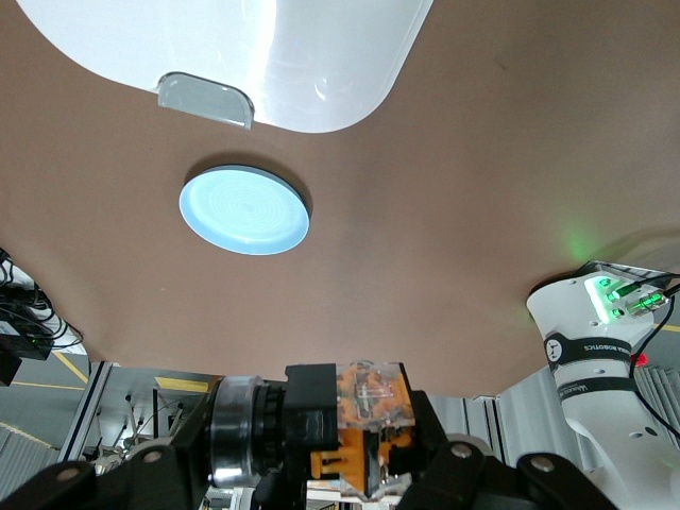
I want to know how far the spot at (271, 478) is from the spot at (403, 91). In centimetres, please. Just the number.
40.7
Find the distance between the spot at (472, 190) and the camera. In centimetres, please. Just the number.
56.9
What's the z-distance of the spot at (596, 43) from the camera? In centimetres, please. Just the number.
39.7
